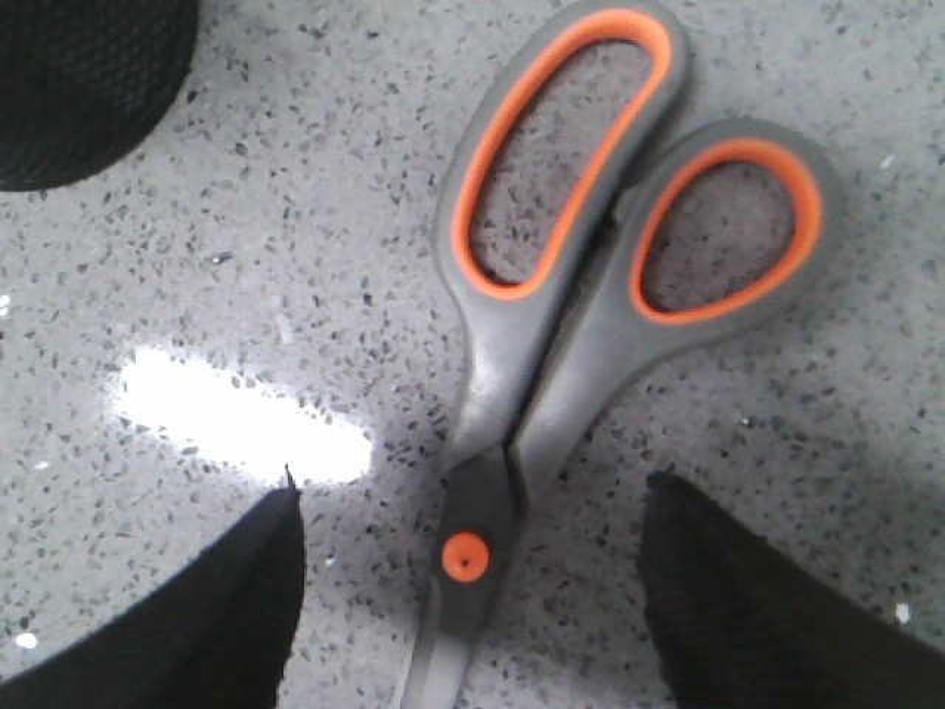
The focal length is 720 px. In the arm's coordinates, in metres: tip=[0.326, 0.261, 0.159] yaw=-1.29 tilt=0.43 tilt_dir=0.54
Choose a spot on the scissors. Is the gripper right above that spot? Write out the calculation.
Scissors: pixel (536, 395)
Going straight down, the gripper lands at: (500, 498)
Error right in the picture ≈ 0.008 m
Error up in the picture ≈ 0.022 m
Picture right, in the arm's axes = (cos(yaw), sin(yaw)) = (cos(-1.29), sin(-1.29)) = (0.277, -0.961)
Picture up, in the arm's axes = (-sin(yaw), cos(yaw)) = (0.961, 0.277)
Move = error right * picture right + error up * picture up = 0.008 * (0.277, -0.961) + 0.022 * (0.961, 0.277) = (0.023, -0.002) m
Target = tip + move = (0.326, 0.261) + (0.023, -0.002) = (0.349, 0.259) m
Length of the move = sqrt(0.023^2 + (-0.002)^2) = 0.023 m
Lined up (within 0.02 m)? 0.023 >= 0.02, so no
